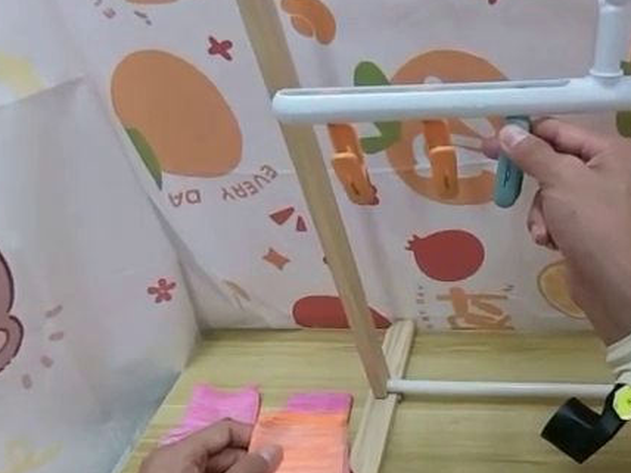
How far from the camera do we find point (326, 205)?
51.1 cm

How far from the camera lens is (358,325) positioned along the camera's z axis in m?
0.59

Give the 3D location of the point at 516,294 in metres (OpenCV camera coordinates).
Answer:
(0.202, 0.064, 0.684)

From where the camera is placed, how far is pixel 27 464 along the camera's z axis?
24.96 inches

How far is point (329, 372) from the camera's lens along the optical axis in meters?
0.74

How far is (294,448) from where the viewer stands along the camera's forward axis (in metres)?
0.47

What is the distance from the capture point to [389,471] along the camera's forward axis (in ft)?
1.98

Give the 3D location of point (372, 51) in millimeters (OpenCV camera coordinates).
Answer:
(45, -157, 549)

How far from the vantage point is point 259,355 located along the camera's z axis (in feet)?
2.60

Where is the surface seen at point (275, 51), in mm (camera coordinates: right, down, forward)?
(-21, -122, 444)

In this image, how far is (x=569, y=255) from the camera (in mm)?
332

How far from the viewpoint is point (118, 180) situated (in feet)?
2.13
